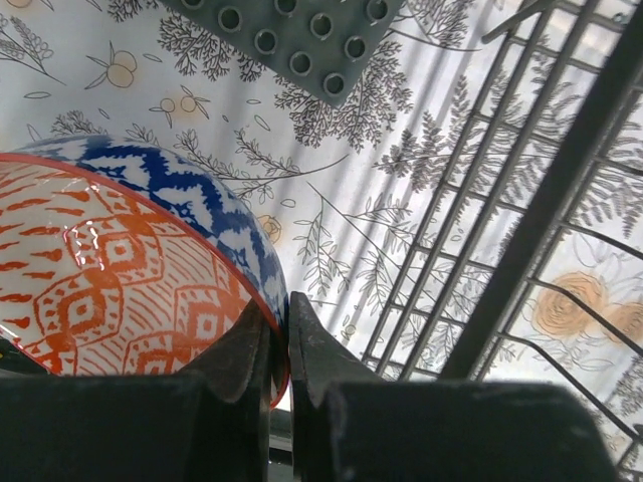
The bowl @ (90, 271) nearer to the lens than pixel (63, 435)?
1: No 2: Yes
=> 1
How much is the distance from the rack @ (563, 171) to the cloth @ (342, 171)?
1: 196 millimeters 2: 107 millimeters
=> 2
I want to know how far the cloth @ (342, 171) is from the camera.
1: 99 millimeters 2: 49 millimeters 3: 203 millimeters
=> 3
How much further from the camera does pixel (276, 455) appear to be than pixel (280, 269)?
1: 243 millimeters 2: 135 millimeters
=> 2
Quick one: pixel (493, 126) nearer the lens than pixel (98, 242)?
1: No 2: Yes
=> 1
